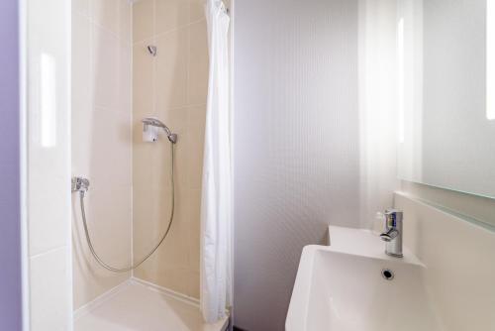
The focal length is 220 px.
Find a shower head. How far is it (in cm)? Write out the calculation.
Location: (160, 125)
Endpoints: (145, 117), (176, 139)
Apparent size = √((176 − 145)² + (139 − 117)²) = 38 px
Real size ≈ 20.6 cm
Distance from the camera = focal length × real size ÷ apparent size = 220 × 20.6 ÷ 38 = 119.3 cm
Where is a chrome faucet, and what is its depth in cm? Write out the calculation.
Location: (393, 233)
Endpoints: (392, 209), (393, 256)
Apparent size = √((393 − 392)² + (256 − 209)²) = 47 px
Real size ≈ 14.7 cm
Distance from the camera = focal length × real size ÷ apparent size = 220 × 14.7 ÷ 47 = 68.8 cm
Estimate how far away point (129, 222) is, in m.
1.320
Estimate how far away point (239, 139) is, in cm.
105.2
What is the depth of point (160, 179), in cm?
125.0
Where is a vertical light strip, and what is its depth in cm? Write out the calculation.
Location: (400, 76)
Endpoints: (400, 18), (401, 142)
Apparent size = √((401 − 400)² + (142 − 18)²) = 124 px
Real size ≈ 47.3 cm
Distance from the camera = focal length × real size ÷ apparent size = 220 × 47.3 ÷ 124 = 83.9 cm
